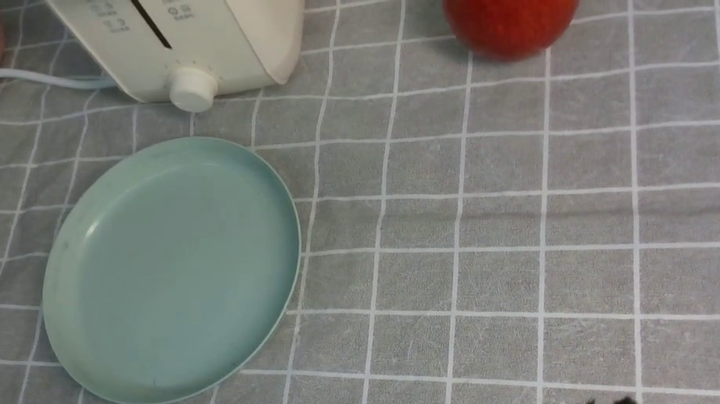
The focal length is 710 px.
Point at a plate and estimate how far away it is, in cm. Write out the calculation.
Position in the image: (173, 270)
Opposite edges: (80, 385), (262, 158)
Span in pixels = √((262 - 80)² + (385 - 158)²) = 291 px
Actual span ≈ 18.9 cm
Distance from the camera = focal length · actual span / span in pixels = 710 · 18.9 / 291 = 46.1 cm
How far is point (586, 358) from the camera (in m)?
0.377
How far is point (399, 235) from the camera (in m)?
0.436
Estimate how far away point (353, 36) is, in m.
0.501
